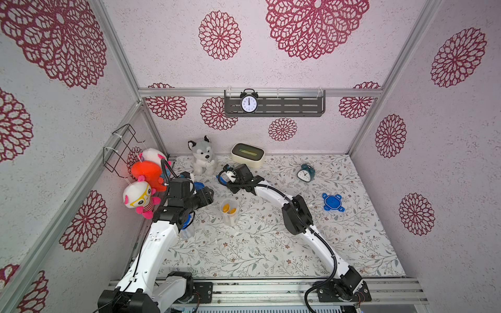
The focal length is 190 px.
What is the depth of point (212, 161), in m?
1.067
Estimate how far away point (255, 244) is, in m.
0.885
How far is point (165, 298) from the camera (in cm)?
52.4
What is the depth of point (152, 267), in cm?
43.6
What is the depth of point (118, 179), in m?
0.757
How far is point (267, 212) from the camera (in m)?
0.984
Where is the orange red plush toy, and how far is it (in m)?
(143, 170), 0.898 m
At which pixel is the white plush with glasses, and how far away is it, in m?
(138, 194), 0.821 m
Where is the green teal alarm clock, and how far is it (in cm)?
(306, 173), 106.8 cm
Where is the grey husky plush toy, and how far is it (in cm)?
(205, 162), 105.8 cm
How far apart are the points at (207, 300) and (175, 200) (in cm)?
42.6
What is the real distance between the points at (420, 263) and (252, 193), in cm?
72.9
